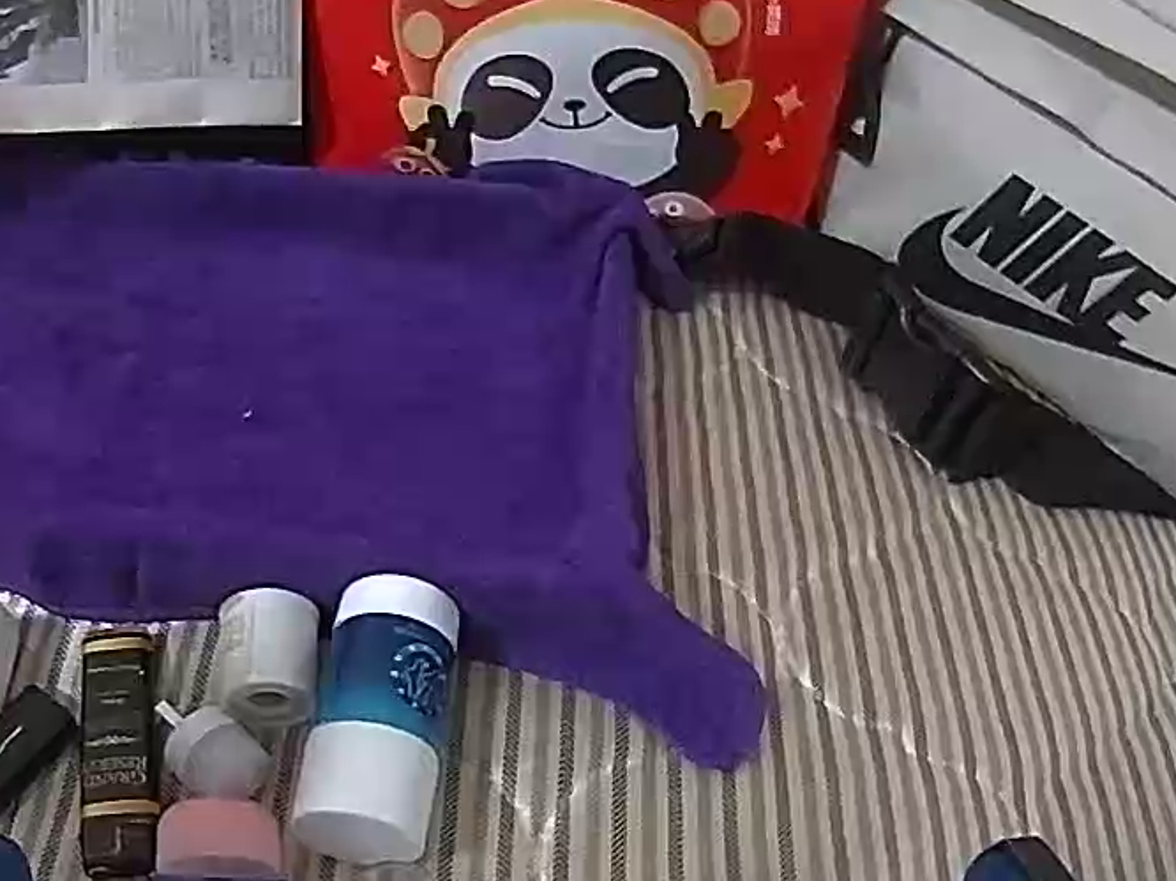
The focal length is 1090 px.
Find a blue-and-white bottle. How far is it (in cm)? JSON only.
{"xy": [380, 724], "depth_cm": 27.8}
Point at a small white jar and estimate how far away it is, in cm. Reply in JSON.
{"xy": [269, 654], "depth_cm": 29.8}
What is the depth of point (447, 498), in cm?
36.8
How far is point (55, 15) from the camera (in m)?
0.399
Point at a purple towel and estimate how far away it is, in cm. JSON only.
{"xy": [212, 389], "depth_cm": 39.8}
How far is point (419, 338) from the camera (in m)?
0.423
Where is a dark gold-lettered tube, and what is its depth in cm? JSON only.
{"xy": [119, 742], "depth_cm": 29.5}
